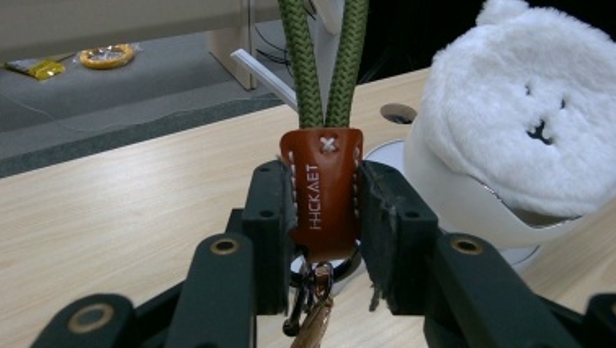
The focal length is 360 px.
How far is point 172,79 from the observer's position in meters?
1.803

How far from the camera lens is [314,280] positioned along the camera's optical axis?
3.79 inches

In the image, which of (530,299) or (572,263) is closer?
(530,299)

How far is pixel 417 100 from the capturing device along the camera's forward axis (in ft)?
1.606

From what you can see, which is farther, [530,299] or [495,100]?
[495,100]

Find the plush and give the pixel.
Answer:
(535,116)

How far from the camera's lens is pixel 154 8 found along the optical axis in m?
1.309

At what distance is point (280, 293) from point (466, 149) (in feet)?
0.604

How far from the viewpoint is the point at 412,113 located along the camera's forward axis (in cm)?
46.8

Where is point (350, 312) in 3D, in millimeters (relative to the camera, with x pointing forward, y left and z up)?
(254, -30, -98)

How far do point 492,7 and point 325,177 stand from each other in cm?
20.8

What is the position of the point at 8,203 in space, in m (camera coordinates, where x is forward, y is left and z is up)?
(0.306, 0.267, -0.026)

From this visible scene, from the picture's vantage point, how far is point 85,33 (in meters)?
1.243

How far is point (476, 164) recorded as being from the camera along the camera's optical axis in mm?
225

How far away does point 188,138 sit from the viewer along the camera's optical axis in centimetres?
39.5

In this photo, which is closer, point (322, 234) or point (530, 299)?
point (530, 299)

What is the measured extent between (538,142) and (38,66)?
2236 mm

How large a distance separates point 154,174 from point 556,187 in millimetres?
332
